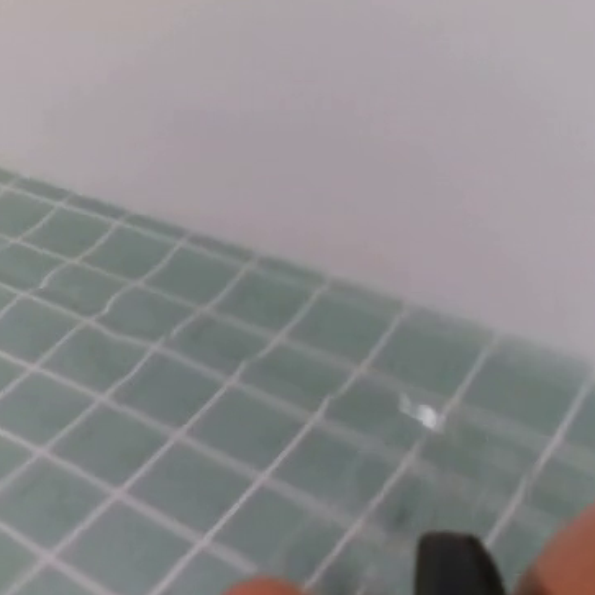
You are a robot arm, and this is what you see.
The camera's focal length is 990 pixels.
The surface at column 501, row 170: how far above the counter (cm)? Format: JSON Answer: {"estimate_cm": 9.3}
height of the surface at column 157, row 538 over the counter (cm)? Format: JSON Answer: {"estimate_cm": 0.0}
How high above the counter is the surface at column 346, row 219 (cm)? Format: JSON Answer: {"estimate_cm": 4.3}
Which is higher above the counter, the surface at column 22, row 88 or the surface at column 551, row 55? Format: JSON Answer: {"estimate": "surface at column 551, row 55"}
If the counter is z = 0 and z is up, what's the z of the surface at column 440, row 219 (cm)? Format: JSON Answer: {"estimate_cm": 5.9}
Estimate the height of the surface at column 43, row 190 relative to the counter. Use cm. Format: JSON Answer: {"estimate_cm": 0.0}
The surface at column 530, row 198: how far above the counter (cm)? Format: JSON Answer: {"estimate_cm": 8.3}
